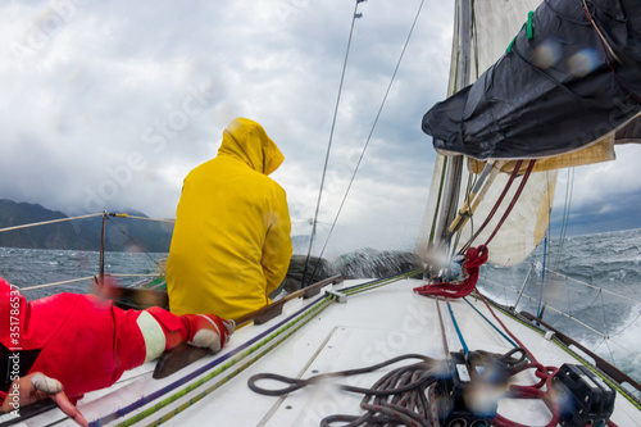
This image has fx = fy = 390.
[INFO] the man in yellow jacket near x=231, y=228 → the surface at x=640, y=67 length: 5.0 ft.
[INFO] Euclidean distance the jacket hood near x=250, y=145 to the surface at x=55, y=321: 3.9 ft.
[INFO] the jacket hood distance from lens: 6.3 ft.
